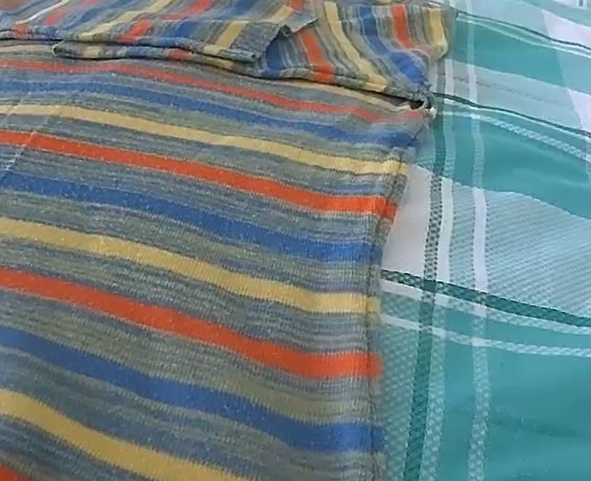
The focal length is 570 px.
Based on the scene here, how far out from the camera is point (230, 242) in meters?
0.23

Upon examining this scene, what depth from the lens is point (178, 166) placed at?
0.26 meters

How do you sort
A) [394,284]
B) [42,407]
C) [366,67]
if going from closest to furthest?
1. [42,407]
2. [394,284]
3. [366,67]

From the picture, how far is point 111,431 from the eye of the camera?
161mm

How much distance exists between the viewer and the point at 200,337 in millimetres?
189

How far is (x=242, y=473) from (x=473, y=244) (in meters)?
0.15

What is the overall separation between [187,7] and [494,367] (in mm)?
323

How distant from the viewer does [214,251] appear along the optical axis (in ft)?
0.73

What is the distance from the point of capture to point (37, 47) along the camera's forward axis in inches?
13.37

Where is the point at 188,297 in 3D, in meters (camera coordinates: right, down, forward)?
(-0.039, 0.020, 0.202)

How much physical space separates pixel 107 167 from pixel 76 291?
0.07m

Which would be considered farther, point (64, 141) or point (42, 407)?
point (64, 141)

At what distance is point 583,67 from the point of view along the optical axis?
42.4 cm

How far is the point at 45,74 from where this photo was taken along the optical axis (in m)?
0.31

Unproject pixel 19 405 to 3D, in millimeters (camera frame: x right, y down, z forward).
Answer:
(-90, 47, 161)

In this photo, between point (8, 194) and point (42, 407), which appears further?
point (8, 194)

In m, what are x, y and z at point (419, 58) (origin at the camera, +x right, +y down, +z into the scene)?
(0.079, -0.128, 0.370)

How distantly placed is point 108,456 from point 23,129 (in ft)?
0.61

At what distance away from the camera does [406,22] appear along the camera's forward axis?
41.1cm

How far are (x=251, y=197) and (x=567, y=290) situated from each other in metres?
0.15

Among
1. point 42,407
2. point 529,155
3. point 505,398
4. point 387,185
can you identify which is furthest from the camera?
point 529,155

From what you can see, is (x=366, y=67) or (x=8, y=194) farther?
(x=366, y=67)

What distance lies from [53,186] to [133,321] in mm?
88
